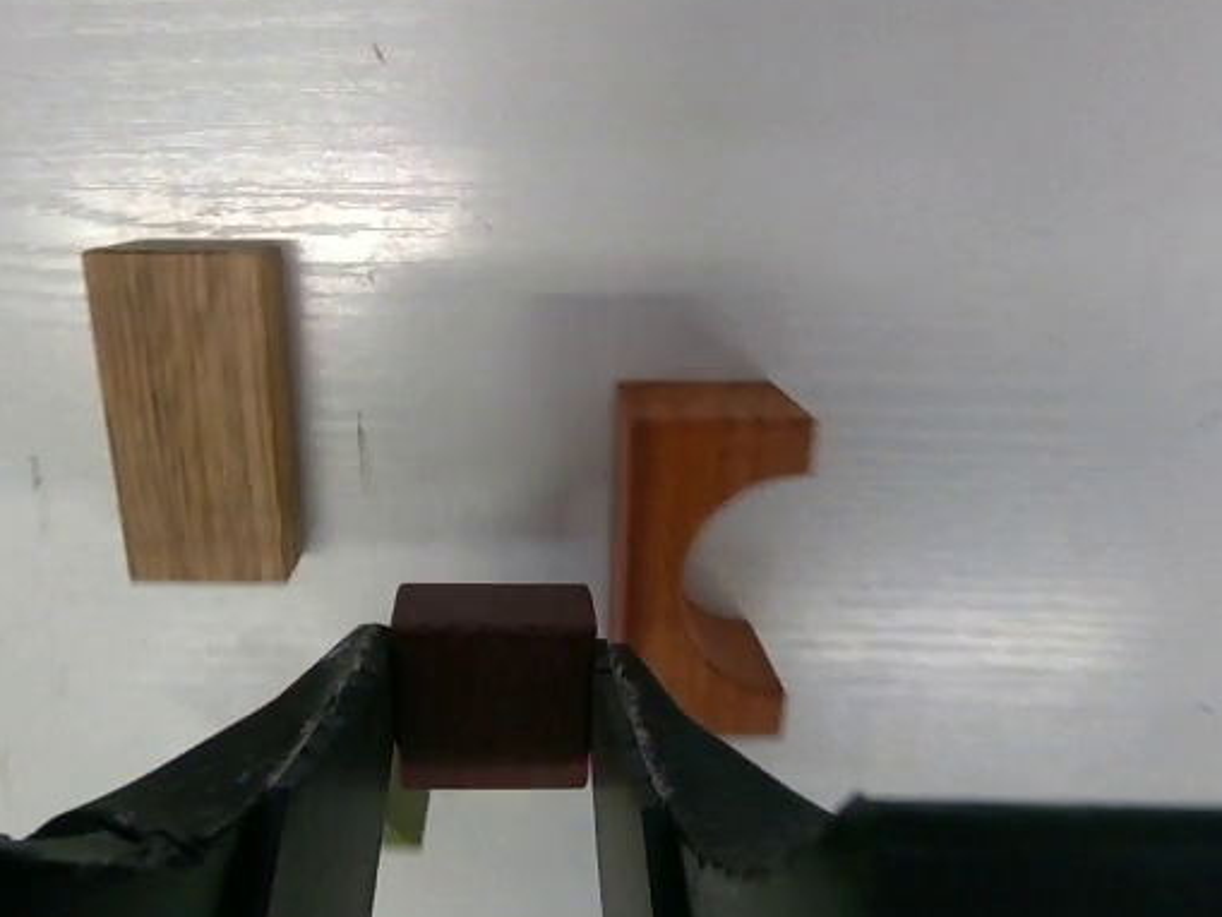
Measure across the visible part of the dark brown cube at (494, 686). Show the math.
Real size ≈ 3.1 cm
Edges: (494, 584), (494, 788)
Apparent size = 788 − 584 = 204 px
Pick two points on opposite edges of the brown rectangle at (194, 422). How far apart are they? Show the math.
Real size ≈ 5.9 cm
Edges: (181, 243), (207, 578)
Apparent size = √((207 − 181)² + (578 − 243)²) = 336 px
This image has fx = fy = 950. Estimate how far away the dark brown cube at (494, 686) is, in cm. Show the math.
Depth = focal length × real size ÷ apparent size = 950 × 3.1 ÷ 204 = 14.4 cm
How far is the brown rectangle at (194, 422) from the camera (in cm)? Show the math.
Depth = focal length × real size ÷ apparent size = 950 × 5.9 ÷ 336 = 16.7 cm
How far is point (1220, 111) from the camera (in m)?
0.16
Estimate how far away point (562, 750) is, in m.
0.14
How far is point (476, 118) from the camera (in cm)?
16.0
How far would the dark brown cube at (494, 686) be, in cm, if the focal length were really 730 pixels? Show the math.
Depth = focal length × real size ÷ apparent size = 730 × 3.1 ÷ 204 = 11.1 cm
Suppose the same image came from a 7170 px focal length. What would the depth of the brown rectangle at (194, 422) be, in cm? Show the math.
Depth = focal length × real size ÷ apparent size = 7170 × 5.9 ÷ 336 = 125.9 cm
